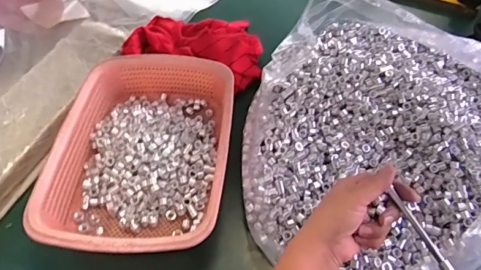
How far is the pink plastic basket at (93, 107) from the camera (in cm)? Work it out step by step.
Edge pixels: (32, 191), (223, 191)
Actual size ≈ 26.6 cm
Size in pixels = 223 − 32 = 191 px
Focal length ≈ 390 px
Distance = focal length × actual size / size in pixels = 390 × 26.6 / 191 = 54.3 cm
